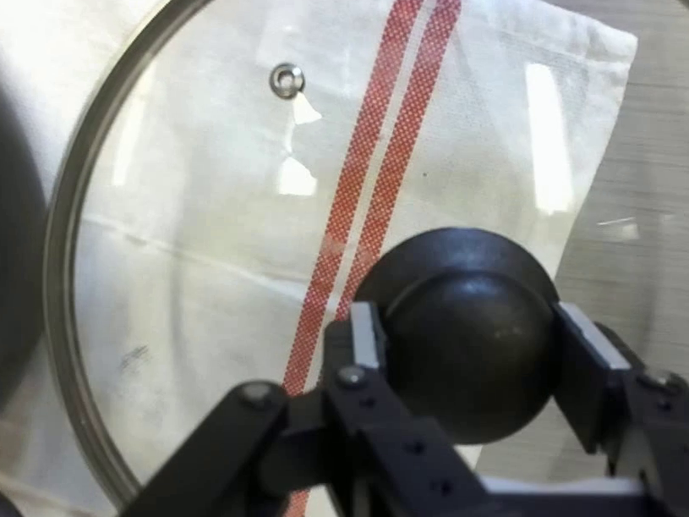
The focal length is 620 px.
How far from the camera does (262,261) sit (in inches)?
10.64

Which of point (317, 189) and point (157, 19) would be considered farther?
point (317, 189)

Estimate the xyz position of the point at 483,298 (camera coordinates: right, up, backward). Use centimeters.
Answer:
(3.4, -1.0, -15.3)

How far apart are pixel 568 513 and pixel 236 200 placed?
0.660ft

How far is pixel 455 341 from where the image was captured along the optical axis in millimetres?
151

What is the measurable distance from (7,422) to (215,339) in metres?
0.117

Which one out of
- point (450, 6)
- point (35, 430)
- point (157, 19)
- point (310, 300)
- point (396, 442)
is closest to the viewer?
point (396, 442)

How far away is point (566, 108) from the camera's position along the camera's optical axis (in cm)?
24.4

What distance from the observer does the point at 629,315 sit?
0.865ft

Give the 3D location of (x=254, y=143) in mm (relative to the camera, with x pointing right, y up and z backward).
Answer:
(-37, 48, -258)

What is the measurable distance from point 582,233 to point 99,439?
0.202 meters

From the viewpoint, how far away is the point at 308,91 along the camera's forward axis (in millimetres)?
251

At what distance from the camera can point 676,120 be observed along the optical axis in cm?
24.2

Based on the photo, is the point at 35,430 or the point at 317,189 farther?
the point at 35,430

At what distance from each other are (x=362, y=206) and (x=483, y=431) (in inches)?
5.02

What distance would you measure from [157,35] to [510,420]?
0.153m

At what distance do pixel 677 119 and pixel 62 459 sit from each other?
1.037 feet

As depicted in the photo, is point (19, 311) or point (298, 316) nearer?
point (19, 311)

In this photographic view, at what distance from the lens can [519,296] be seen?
0.502 feet

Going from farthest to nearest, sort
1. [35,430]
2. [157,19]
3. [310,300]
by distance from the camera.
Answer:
[35,430] → [310,300] → [157,19]

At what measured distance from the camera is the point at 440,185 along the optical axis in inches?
10.07

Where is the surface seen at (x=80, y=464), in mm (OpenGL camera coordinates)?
(-131, -102, -306)

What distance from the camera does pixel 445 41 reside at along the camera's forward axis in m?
0.242
